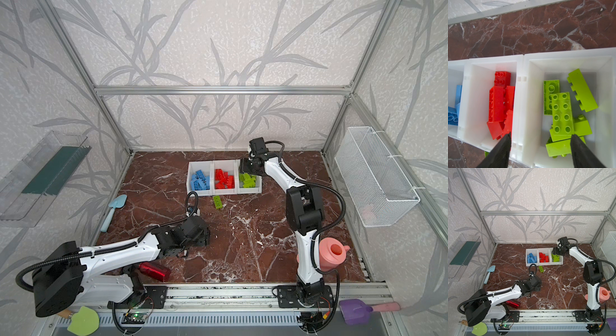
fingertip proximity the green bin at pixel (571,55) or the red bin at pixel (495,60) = green bin
